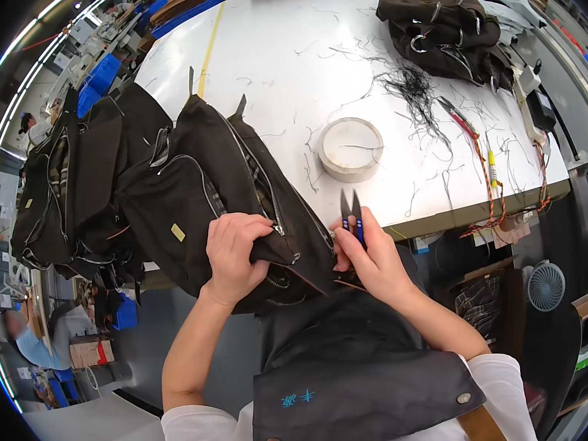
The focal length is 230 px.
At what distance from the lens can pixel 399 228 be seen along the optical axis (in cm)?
29.5

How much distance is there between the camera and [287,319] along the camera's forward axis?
0.414 metres

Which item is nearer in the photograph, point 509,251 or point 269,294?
point 269,294

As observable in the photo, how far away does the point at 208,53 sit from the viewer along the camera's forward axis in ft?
1.558

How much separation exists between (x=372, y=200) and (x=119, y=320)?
1679 millimetres

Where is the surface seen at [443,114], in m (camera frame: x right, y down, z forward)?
(0.255, -0.185, 0.296)

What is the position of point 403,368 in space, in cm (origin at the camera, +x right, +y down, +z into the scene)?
(12.0, 16.8, 19.3)

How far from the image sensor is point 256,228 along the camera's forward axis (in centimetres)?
24.0

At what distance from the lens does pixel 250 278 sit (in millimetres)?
263

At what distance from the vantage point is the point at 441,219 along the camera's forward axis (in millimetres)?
277

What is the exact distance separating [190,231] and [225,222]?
0.288 ft

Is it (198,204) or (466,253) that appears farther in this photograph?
(466,253)

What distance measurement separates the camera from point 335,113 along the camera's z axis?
1.143 ft

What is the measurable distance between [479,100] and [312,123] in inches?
13.24

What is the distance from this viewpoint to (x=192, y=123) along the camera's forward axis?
12.26 inches

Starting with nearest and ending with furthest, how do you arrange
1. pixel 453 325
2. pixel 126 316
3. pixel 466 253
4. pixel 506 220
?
pixel 453 325
pixel 506 220
pixel 466 253
pixel 126 316

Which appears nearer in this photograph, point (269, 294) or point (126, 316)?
point (269, 294)

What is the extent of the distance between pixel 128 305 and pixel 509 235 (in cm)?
207.8

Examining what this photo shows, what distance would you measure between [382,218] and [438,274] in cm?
81.6

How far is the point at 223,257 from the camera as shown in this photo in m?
0.238

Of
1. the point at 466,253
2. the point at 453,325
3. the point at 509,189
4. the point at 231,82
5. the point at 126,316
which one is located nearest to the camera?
the point at 453,325

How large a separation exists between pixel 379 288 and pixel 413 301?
50 mm

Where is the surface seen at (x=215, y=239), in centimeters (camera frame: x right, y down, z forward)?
(-9.0, 2.2, 24.9)
